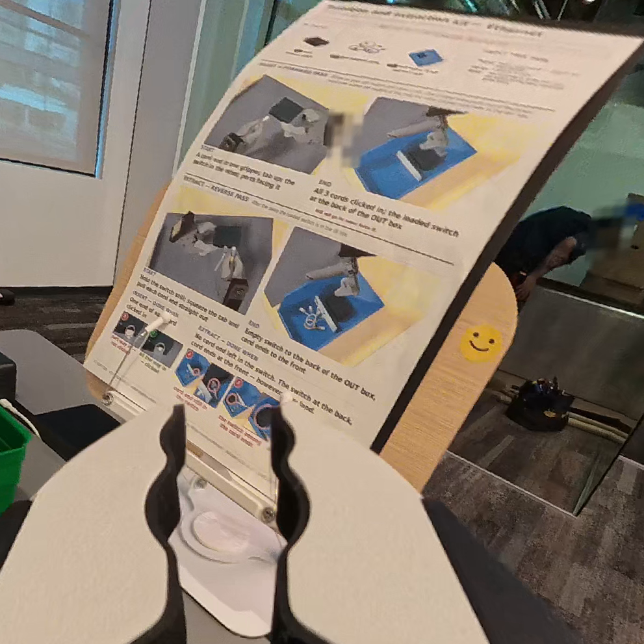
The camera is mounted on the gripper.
the surface at column 15, row 163 camera depth: 2.96 metres
the surface at column 84, row 633 camera depth: 0.06 metres
the surface at column 588, row 427 camera depth: 4.04 metres
the surface at column 208, row 152 camera depth: 0.50 metres
the surface at column 567, row 288 camera depth: 4.74 metres
the surface at column 279, row 132 camera depth: 0.48 metres
